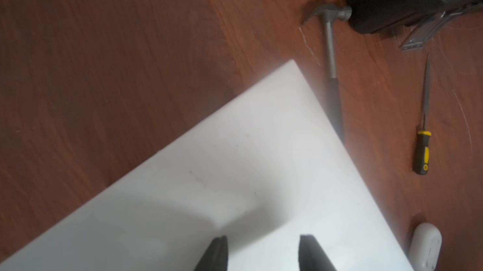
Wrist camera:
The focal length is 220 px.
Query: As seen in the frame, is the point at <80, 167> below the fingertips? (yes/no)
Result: No
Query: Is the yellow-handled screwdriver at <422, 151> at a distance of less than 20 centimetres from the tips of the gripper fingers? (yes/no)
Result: No
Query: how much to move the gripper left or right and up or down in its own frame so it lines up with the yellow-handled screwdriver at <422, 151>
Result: 23.0 centimetres right and 9.8 centimetres down
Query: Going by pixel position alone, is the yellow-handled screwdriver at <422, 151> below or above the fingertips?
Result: Above
